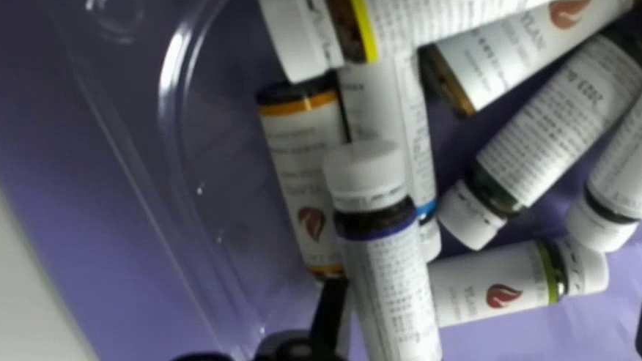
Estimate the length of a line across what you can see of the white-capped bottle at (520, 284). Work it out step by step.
Actual span ≈ 2.3 cm
Opposite edges: (512, 245), (526, 309)
Apparent span = √((526 - 512)² + (309 - 245)²) = 66 px
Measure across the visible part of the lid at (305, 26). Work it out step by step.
Actual span ≈ 1.5 cm
Opposite edges: (271, 38), (330, 18)
Apparent span = √((330 - 271)² + (38 - 18)²) = 62 px
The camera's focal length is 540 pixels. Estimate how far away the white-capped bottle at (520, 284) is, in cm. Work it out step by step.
Depth = focal length · actual span / apparent span = 540 · 2.3 / 66 = 18.8 cm
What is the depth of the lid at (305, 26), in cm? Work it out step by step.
Depth = focal length · actual span / apparent span = 540 · 1.5 / 62 = 13.1 cm
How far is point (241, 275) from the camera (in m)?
0.200
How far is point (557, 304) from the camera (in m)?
0.212
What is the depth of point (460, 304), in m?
0.184
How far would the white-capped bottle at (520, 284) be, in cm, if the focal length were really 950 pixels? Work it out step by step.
Depth = focal length · actual span / apparent span = 950 · 2.3 / 66 = 33.1 cm
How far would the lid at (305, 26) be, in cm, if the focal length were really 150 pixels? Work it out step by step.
Depth = focal length · actual span / apparent span = 150 · 1.5 / 62 = 3.6 cm
